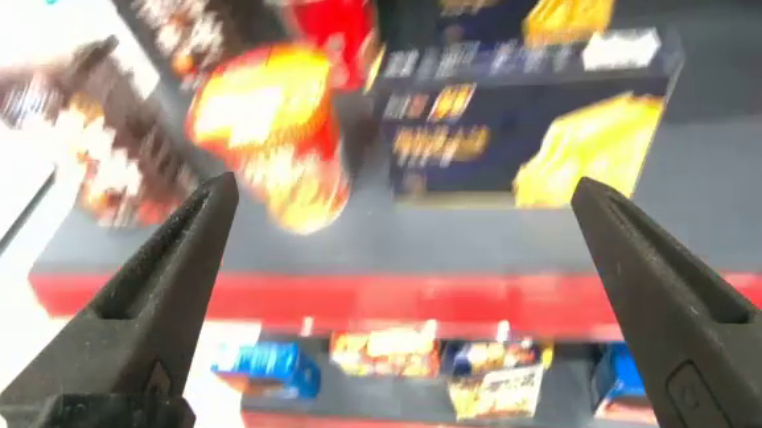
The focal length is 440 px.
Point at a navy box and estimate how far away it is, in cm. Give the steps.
Location: (510, 118)
Opposite edges: (384, 133), (661, 113)
Size in pixels = √((661 - 384)² + (133 - 113)²) = 278 px
True size ≈ 15.3 cm
Depth = focal length × true size / size in pixels = 440 × 15.3 / 278 = 24.2 cm
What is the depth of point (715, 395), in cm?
7.1
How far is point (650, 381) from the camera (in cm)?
8.9
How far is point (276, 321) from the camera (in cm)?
32.8
